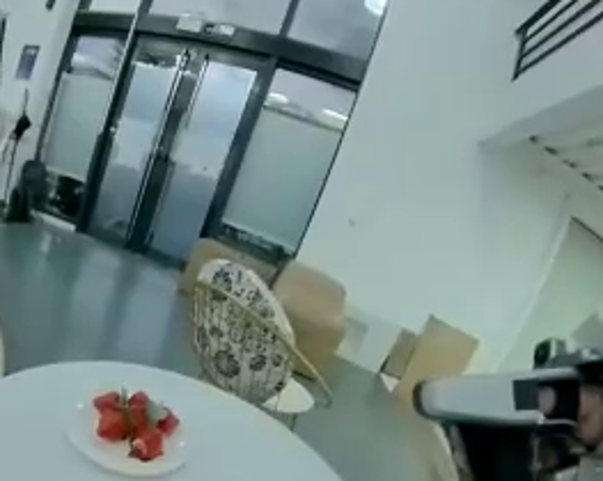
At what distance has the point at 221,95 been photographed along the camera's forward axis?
379.2 cm

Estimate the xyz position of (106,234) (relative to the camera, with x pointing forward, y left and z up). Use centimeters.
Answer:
(367.9, 224.1, 15.3)

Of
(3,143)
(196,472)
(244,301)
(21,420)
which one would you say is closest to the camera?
(21,420)

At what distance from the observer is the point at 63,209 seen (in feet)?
11.78

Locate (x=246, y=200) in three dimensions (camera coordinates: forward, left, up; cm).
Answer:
(376.7, 56.7, 43.7)

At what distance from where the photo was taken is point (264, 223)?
3762mm

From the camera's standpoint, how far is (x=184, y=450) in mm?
397

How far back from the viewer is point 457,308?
10.934 feet

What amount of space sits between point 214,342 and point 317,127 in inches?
130.68

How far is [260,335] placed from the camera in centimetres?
78.4

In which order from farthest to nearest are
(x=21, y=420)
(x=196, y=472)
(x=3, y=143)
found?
(x=3, y=143)
(x=196, y=472)
(x=21, y=420)

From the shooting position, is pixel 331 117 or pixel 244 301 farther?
pixel 331 117

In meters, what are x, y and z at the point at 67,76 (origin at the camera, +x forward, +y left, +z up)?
(3.566, 2.630, 2.196)

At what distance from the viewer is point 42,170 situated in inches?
137.04

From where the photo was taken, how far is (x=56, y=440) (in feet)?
0.92

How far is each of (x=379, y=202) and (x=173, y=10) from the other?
3.15m

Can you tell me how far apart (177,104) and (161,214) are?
4.156ft

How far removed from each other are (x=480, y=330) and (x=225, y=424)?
11.199ft

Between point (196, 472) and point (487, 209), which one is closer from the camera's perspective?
point (196, 472)

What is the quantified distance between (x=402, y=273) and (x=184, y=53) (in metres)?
3.27

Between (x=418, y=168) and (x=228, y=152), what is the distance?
6.206ft

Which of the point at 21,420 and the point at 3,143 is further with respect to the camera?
the point at 3,143

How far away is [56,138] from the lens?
3.56 metres
